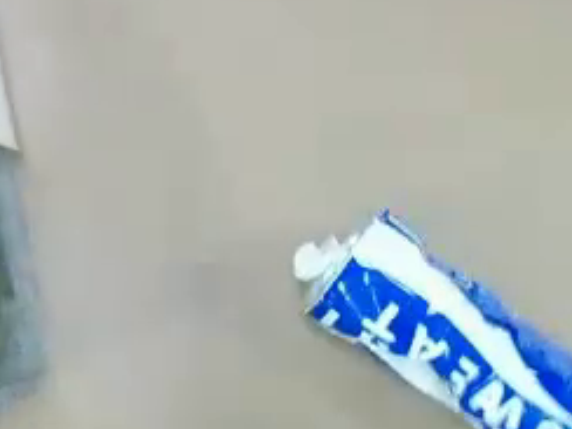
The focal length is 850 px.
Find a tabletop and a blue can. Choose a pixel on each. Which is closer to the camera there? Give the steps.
Tabletop: pixel (308, 52), depth ~ 36.4 cm
Blue can: pixel (462, 350), depth ~ 30.6 cm
Depths: 30.6 < 36.4
Closer to the camera: blue can
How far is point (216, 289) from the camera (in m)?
0.34
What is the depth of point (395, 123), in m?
0.37
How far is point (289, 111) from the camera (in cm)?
35.9
